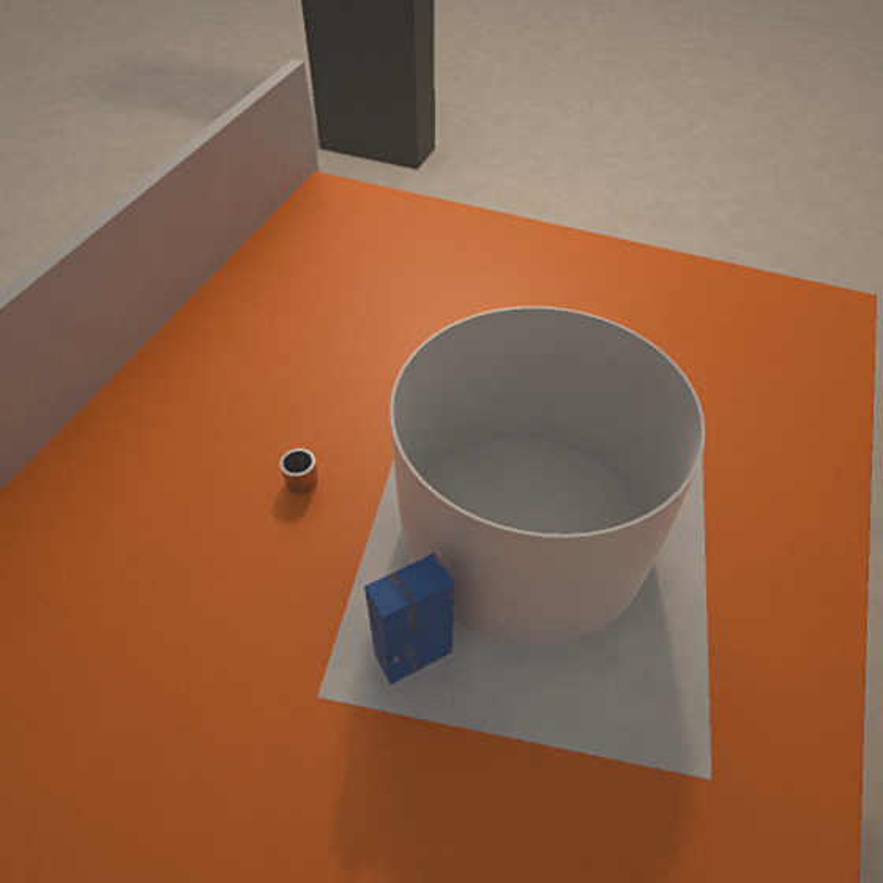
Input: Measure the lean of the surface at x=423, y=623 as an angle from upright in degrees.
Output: 0
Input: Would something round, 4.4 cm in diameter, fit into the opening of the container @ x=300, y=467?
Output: nope
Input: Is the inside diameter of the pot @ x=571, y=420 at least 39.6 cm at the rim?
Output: nope
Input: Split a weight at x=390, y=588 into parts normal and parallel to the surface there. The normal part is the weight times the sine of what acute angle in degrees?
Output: 90
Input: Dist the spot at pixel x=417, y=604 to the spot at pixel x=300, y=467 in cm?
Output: 28.4
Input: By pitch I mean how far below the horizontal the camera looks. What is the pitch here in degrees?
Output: 49
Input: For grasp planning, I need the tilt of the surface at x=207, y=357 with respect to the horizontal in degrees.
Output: 0
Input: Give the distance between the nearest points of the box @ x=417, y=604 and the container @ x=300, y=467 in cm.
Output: 19.7
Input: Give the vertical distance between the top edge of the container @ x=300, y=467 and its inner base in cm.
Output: 3.1
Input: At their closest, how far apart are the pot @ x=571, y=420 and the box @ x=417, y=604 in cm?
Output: 1.0
